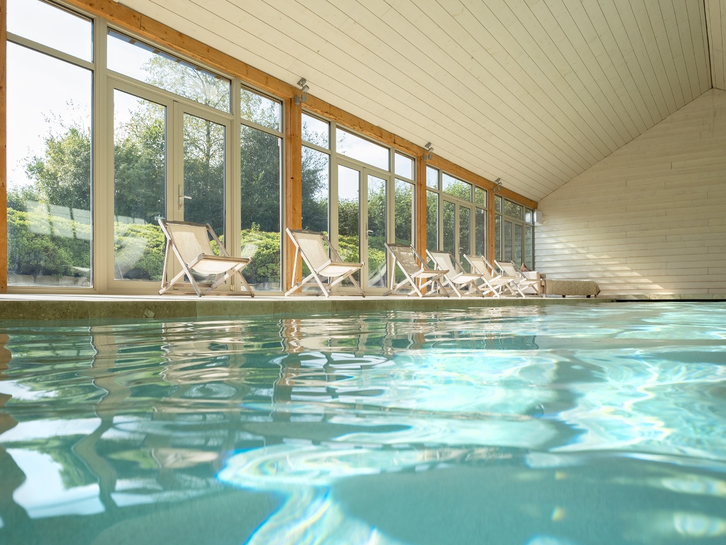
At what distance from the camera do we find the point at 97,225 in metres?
4.95

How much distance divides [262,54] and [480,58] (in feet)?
9.41

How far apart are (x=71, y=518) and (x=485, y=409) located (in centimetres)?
57

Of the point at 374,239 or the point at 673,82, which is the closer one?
the point at 374,239

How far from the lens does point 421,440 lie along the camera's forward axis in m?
0.64

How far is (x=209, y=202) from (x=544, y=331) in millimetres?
4478

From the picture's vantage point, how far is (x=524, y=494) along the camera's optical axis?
48cm

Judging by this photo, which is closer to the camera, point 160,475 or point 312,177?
point 160,475

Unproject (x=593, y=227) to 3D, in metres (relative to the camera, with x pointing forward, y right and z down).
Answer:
(13.81, 5.47, -1.08)

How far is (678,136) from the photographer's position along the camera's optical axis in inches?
508

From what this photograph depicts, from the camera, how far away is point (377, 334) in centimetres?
220

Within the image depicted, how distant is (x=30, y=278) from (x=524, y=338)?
13.5 ft

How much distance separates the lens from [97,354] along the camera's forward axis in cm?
148

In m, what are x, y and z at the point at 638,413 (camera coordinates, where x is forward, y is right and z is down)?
(0.81, 0.38, 0.19)

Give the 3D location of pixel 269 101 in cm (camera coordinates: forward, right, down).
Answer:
(684, -113, -206)

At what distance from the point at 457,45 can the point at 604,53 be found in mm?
2966

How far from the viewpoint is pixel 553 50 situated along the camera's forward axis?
25.4 feet

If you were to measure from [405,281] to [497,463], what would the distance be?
6703 millimetres

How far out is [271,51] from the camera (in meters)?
6.09

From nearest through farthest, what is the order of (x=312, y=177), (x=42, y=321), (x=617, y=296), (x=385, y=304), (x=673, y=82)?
(x=42, y=321)
(x=385, y=304)
(x=312, y=177)
(x=673, y=82)
(x=617, y=296)

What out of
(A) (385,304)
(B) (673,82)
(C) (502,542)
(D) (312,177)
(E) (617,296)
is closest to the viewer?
(C) (502,542)

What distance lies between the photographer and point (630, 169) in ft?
43.9

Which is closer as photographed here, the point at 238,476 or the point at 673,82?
the point at 238,476
